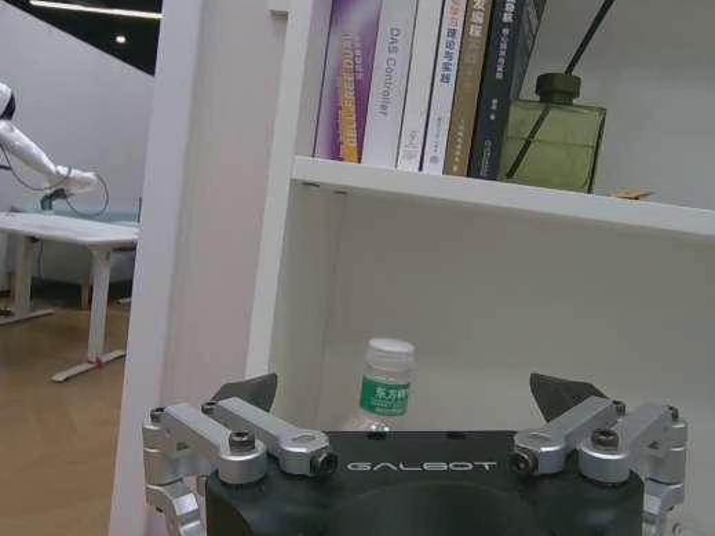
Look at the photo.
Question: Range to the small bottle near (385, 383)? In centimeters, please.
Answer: Around 44.3 cm.

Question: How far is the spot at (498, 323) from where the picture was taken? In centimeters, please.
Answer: Around 64.0 cm.

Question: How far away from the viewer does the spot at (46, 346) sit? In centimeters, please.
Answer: Around 322.1 cm.

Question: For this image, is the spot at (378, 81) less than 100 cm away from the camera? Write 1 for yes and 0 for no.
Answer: 1

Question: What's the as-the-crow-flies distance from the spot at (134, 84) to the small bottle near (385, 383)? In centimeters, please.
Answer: Around 537.2 cm.

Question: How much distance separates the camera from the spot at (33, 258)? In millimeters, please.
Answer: Around 3786 mm.

